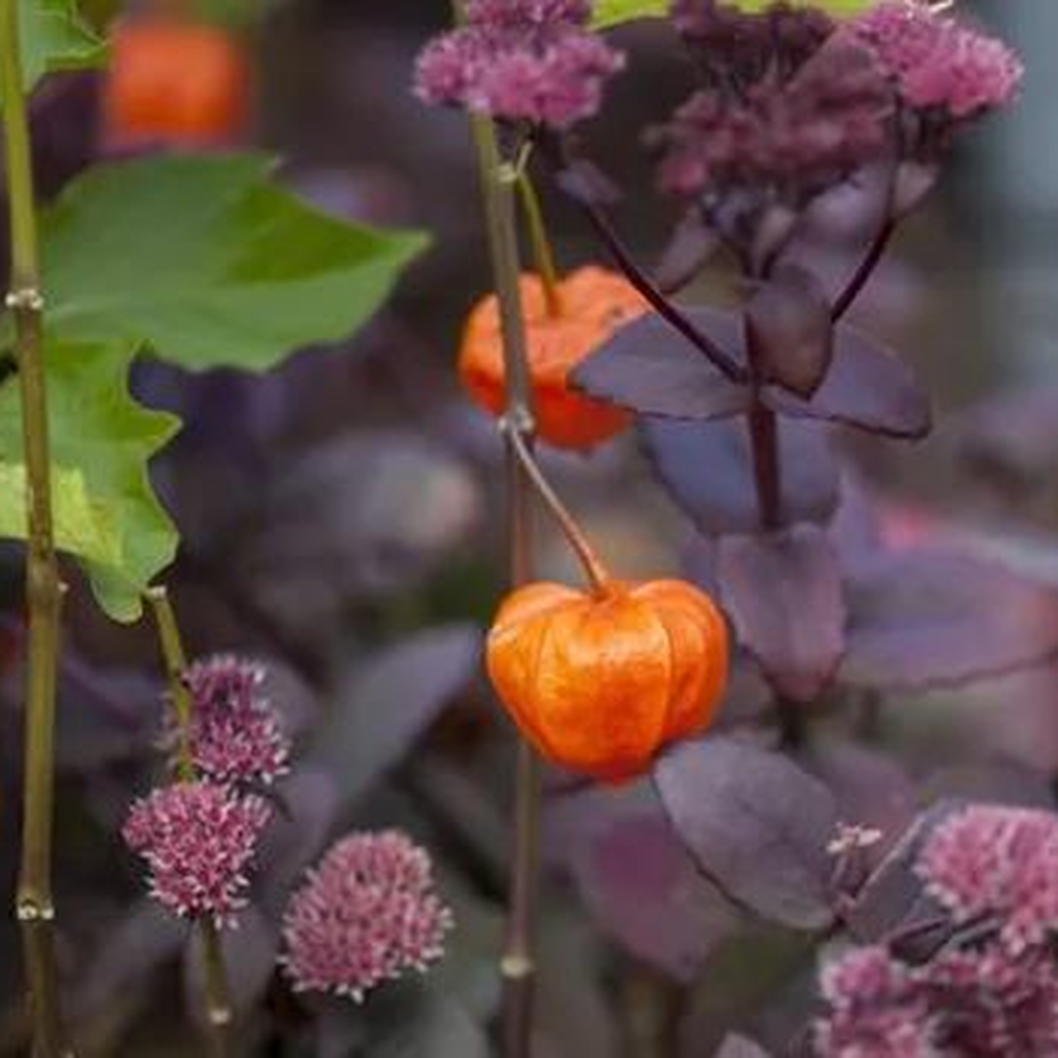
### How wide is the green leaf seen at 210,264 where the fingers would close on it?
2.0 in

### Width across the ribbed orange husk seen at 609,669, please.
1.8 in

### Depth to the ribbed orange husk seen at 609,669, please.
27.7 in

